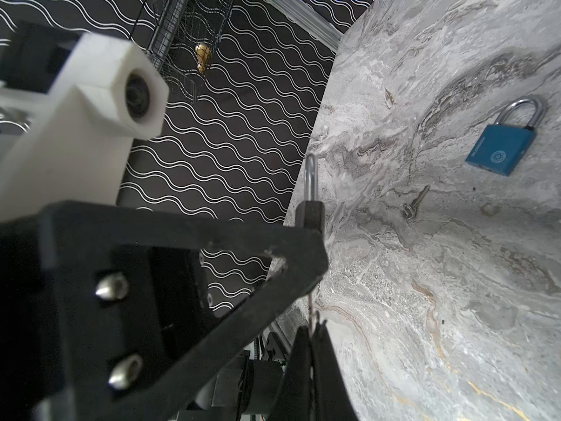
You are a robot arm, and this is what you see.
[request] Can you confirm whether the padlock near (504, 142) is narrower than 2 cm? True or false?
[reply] false
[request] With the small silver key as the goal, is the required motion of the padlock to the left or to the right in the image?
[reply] left
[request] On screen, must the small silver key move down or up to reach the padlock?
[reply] up
